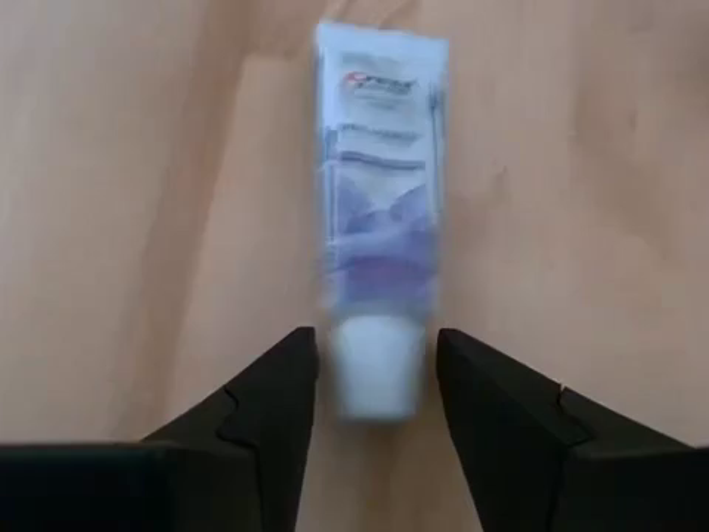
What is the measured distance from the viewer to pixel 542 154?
5.15 inches

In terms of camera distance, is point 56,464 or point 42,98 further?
point 42,98

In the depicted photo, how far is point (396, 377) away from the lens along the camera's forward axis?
95mm

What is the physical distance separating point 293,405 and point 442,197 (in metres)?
0.069

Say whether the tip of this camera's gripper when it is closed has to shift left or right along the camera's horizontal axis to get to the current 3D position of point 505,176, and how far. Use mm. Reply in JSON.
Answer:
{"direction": "right", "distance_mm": 34}

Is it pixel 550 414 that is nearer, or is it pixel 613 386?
pixel 550 414

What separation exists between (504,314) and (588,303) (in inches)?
0.86

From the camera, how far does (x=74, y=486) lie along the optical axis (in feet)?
0.112

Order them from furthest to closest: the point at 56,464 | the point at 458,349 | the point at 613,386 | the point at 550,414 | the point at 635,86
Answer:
the point at 635,86 → the point at 613,386 → the point at 458,349 → the point at 550,414 → the point at 56,464

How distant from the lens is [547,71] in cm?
13.8

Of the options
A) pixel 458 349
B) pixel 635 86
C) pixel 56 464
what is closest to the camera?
pixel 56 464

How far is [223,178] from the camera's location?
122 mm

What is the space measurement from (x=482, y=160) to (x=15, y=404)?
0.421ft

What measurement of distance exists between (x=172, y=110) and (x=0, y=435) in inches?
3.49

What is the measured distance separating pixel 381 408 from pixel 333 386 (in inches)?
0.78

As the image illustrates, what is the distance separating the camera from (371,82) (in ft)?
0.393

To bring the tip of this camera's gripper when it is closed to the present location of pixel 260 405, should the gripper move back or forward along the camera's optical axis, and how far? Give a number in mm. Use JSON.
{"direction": "back", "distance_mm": 41}

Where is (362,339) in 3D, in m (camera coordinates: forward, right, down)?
(0.095, 0.002, 0.015)

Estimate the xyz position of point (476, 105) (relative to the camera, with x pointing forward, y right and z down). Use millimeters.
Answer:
(133, 33, -44)

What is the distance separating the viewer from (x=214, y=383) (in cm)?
10.9

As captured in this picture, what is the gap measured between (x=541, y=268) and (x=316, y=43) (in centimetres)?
8.4

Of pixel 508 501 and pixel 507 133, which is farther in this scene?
pixel 507 133

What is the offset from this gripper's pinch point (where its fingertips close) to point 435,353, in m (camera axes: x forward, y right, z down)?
(0.005, 0.014, 0.001)

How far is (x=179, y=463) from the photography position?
3.9cm

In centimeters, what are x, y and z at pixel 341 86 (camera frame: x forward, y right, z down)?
(11.8, -0.3, -4.4)

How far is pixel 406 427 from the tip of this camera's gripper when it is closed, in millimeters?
18

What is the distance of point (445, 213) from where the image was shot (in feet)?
0.408
